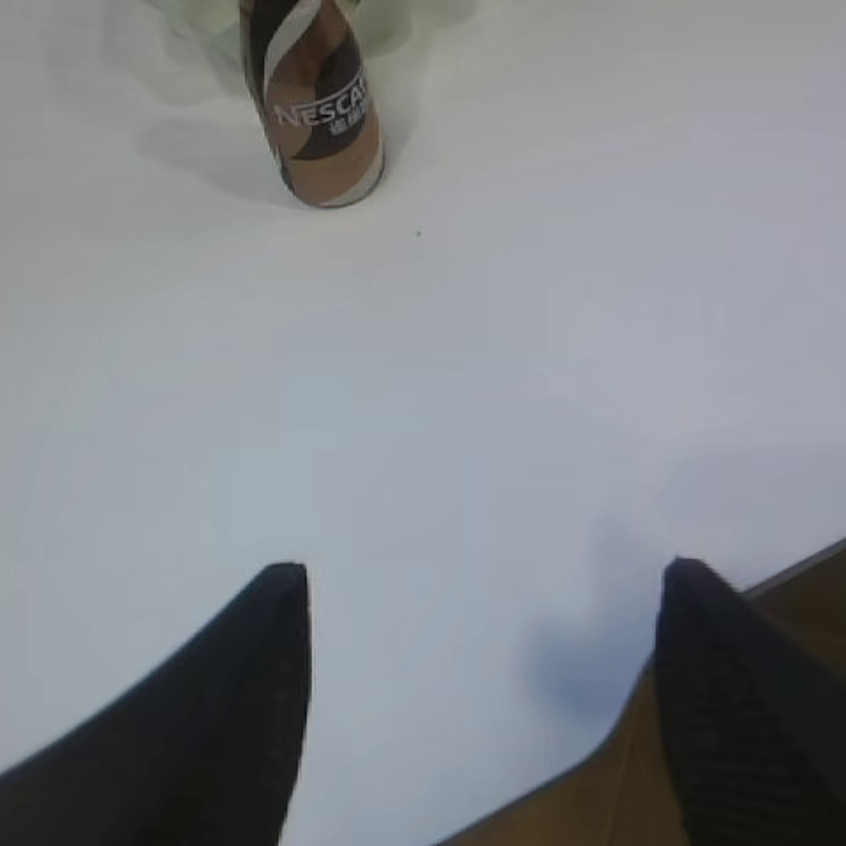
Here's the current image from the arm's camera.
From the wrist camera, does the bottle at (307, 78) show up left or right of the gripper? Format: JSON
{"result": "left"}
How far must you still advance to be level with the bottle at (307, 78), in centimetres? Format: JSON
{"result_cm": 32.1}
